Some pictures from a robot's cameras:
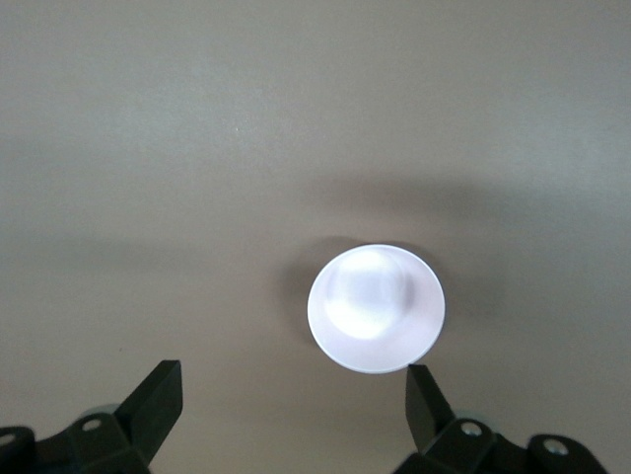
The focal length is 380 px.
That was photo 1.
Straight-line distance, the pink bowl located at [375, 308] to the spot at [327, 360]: 2.8 inches.
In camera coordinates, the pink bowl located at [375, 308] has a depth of 14.4 inches.
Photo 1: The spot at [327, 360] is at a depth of 15.0 inches.
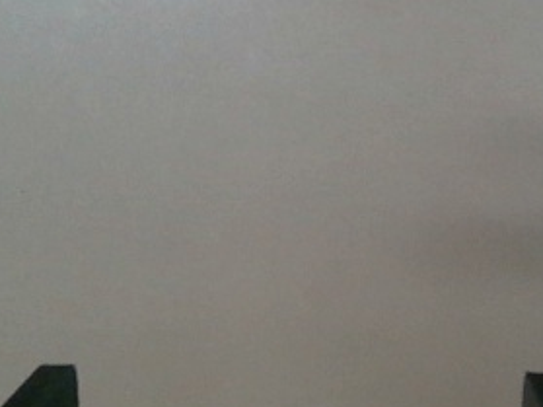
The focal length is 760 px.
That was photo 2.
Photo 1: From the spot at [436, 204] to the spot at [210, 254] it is 8.5 inches.
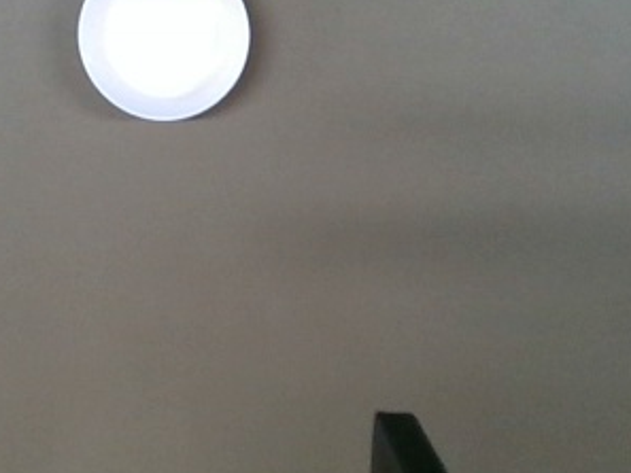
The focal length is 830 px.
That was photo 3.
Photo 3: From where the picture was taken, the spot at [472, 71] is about 25.1 inches away.
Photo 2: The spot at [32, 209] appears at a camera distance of 25.9 inches.
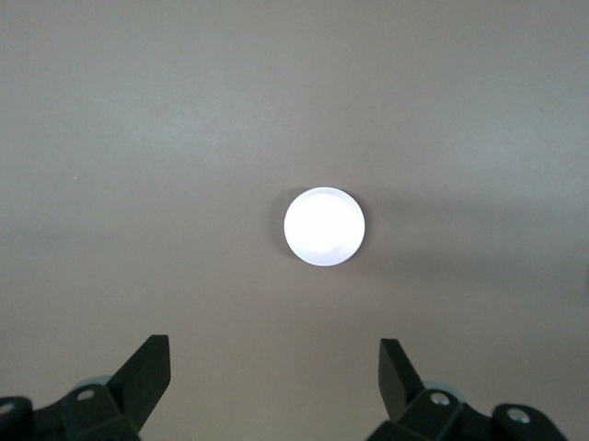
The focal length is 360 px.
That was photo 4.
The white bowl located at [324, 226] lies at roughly 22.5 inches from the camera.
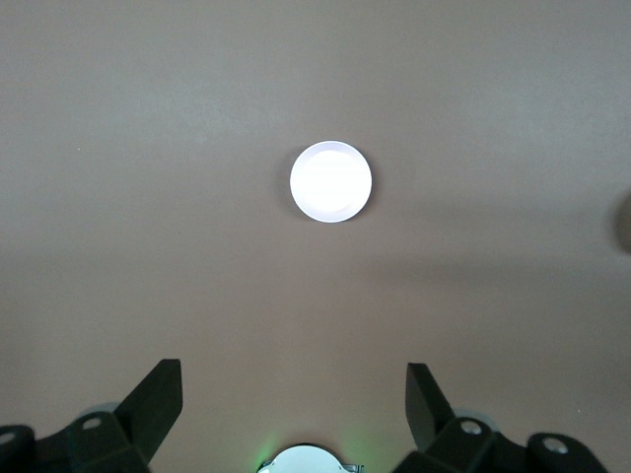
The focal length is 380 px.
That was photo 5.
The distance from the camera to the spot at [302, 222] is 24.4 inches.
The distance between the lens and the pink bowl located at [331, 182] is 23.7 inches.
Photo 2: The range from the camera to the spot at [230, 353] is 26.0 inches.
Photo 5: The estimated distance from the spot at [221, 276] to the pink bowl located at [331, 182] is 9.5 inches.
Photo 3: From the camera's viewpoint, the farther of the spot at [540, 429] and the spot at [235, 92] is the spot at [540, 429].
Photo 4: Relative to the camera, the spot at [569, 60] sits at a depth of 20.6 inches.
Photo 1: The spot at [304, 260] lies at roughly 14.2 inches from the camera.
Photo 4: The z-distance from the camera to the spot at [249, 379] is 24.4 inches.
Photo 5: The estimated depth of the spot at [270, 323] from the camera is 25.9 inches.
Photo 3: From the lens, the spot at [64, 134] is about 23.9 inches away.
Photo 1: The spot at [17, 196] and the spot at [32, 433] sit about 13.5 inches from each other.
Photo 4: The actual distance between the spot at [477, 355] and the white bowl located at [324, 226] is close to 13.3 inches.
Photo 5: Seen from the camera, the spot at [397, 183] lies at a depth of 23.6 inches.
